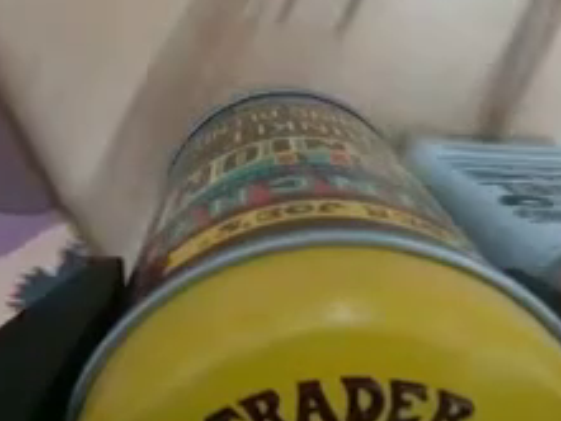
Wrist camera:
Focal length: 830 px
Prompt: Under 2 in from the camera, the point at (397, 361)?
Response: No.

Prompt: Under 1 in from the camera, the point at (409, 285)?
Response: No.

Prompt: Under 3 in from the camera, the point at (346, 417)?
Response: Yes.

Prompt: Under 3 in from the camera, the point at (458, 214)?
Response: No.

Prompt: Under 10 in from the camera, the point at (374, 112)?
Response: Yes.

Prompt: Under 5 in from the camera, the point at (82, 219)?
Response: No.

